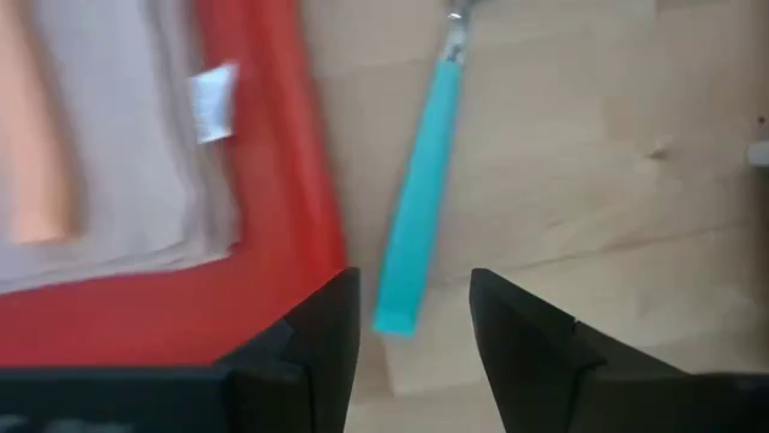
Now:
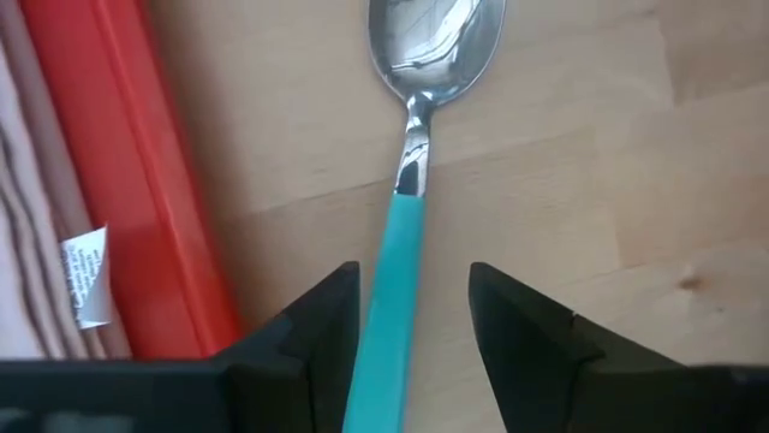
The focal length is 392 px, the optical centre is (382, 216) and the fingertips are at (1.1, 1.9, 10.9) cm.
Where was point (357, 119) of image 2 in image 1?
[413, 9]
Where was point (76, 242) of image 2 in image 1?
[200, 77]
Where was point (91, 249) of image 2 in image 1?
[214, 81]
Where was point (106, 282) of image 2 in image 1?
[222, 107]
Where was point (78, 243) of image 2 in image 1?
[202, 78]
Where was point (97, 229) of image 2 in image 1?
[219, 65]
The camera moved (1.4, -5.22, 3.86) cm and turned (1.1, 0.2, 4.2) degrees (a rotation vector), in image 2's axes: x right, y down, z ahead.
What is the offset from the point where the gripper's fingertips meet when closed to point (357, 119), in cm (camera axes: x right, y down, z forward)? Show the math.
Same point in image 1: (413, 9)
Lens distortion: small
Corrected for the turn = (413, 9) rotated by (-1.1, -0.2, -4.2) degrees = (397, 17)
Parallax in y = 17 - 119 = -102 px
Pixels from centre = 17 - 216 = -199 px
Depth = (focal length * move down - pixels from centre * move ahead) / parallax = (392 * (-5.22) - (-199) * 3.86) / (-102) = (-2046.24 - (-768.14)) / (-102) = -1278.1 / (-102) = 12.5 cm
Right of the camera = (x - centre x) * depth / focal length = (357 - 382) * 12.5 / 392 = -0.8 cm
Down from the camera = (y - centre y) * depth / focal length = (119 - 216) * 12.5 / 392 = -3.1 cm
Offset = (right, down, depth) - fingertips = (-0.8, -3.1, 12.5) - (1.1, 1.9, 10.9) = (-1.9, -5.0, 1.6) cm
Would the fingertips close on that exact spot? no
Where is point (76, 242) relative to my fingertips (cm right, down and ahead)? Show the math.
Same point in image 1: (200, 77)
Lens distortion: small
Corrected for the turn = (200, 77) rotated by (-1.1, -0.2, -4.2) degrees = (190, 99)
Parallax in y = 99 - 242 = -143 px
Pixels from centre = 99 - 216 = -117 px
Depth = (focal length * move down - pixels from centre * move ahead) / parallax = (392 * (-5.22) - (-117) * 3.86) / (-143) = (-2046.24 - (-451.62)) / (-143) = -1594.62 / (-143) = 11.2 cm
Right of the camera ~ -8.9 cm
Down from the camera ~ 0.7 cm
Offset = (right, down, depth) - fingertips = (-8.9, 0.7, 11.2) - (1.1, 1.9, 10.9) = (-10.0, -1.2, 0.3) cm
Would the fingertips close on that exact spot? no
